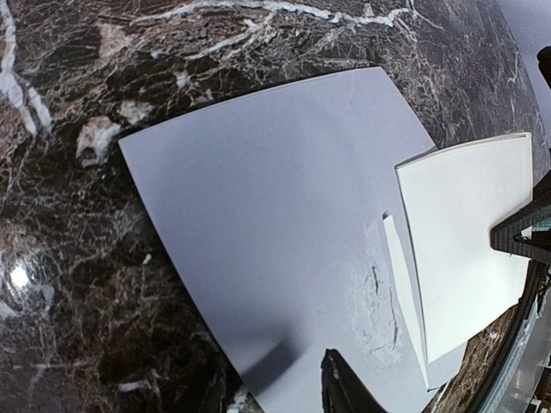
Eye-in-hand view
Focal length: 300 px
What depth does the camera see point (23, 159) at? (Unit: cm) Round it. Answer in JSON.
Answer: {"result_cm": 7}
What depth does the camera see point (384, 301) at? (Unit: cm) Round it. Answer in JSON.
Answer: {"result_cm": 13}
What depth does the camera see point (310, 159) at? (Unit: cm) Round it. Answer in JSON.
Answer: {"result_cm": 11}
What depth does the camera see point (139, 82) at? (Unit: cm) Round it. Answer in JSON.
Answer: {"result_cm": 9}
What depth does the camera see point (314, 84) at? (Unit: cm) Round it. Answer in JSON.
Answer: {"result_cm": 12}
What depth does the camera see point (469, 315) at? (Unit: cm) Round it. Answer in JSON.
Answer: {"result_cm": 16}
